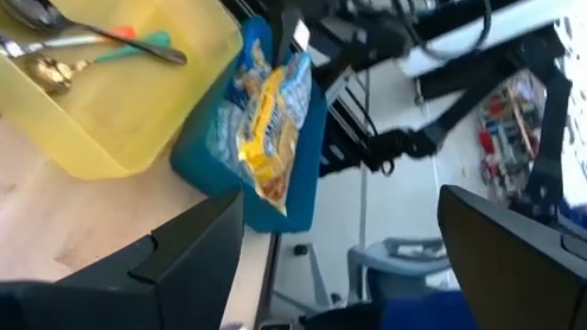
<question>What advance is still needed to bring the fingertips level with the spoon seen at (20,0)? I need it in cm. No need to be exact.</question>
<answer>22 cm.</answer>
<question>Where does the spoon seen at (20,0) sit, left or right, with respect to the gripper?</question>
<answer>Left.</answer>
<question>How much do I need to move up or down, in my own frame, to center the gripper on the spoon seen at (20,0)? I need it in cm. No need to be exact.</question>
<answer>Up: 5 cm.</answer>
